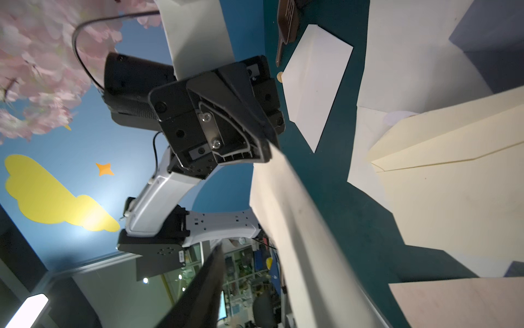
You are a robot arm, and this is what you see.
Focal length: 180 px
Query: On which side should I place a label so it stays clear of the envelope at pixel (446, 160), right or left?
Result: Left.
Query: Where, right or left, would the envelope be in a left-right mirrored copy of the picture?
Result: Left.
